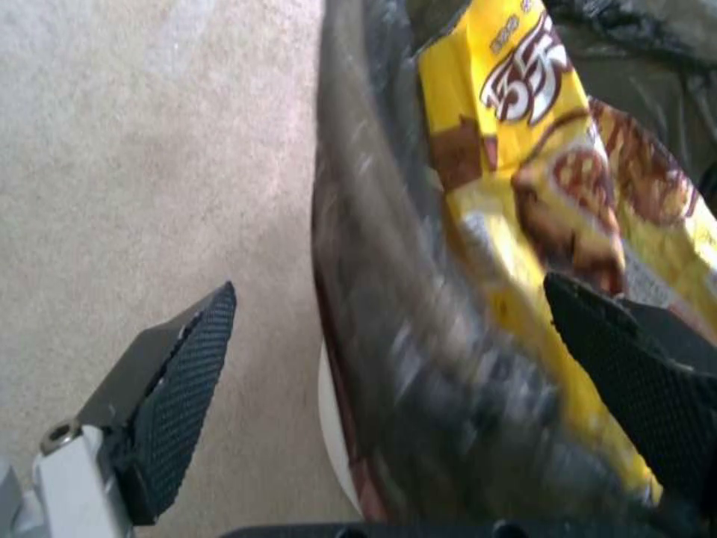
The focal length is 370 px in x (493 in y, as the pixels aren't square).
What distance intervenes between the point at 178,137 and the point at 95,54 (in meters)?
0.11

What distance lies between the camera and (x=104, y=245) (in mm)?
310

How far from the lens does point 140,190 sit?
1.086 ft

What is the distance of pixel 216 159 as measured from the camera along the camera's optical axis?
0.36 m

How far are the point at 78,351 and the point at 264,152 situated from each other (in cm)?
20.5

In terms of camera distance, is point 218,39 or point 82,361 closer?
point 82,361

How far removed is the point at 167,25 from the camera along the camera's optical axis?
39.7 centimetres

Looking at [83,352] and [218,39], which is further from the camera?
[218,39]

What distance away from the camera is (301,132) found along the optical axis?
0.38 meters

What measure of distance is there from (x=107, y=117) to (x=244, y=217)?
15.3 centimetres

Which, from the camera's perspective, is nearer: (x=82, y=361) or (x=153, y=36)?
(x=82, y=361)

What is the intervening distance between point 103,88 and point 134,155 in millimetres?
70

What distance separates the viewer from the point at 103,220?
0.32 metres

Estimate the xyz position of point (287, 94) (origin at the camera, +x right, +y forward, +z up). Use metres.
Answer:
(-0.073, 0.397, 0.146)

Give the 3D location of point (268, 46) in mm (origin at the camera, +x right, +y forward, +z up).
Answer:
(-98, 414, 194)

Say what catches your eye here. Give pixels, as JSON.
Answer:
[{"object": "yellow packet", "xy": [538, 186]}]

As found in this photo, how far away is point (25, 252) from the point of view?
302 mm

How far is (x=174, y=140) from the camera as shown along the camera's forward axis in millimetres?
354
